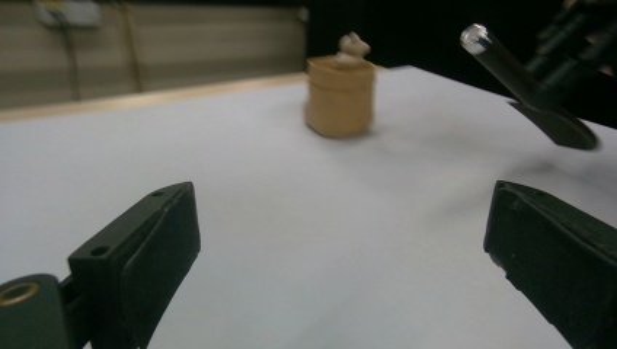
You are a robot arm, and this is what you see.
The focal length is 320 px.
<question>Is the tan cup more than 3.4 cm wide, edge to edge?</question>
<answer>Yes.</answer>
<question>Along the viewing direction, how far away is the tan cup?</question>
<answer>34.3 cm.</answer>
